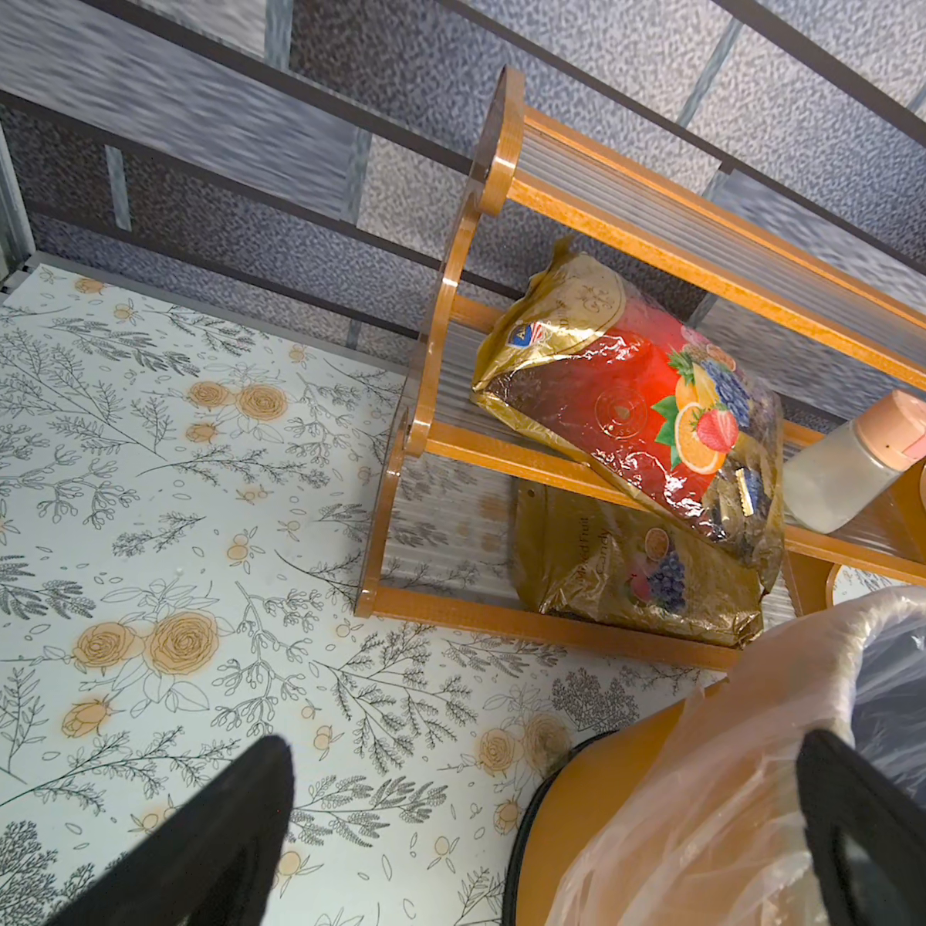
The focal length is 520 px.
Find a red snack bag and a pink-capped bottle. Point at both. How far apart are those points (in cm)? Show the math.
Red snack bag: at (595, 374), depth ≈ 34.3 cm
Pink-capped bottle: at (842, 471), depth ≈ 40.5 cm
Gap across the image ≈ 20.7 cm
Depth gap = 40.5 - 34.3 = 6.2 cm
Distance = sqrt(gap across the image^2 + depth gap^2) = sqrt(20.7^2 + 6.2^2) = 21.6 cm
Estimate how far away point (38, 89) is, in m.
0.383
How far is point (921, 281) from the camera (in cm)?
54.9
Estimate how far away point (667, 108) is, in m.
0.413
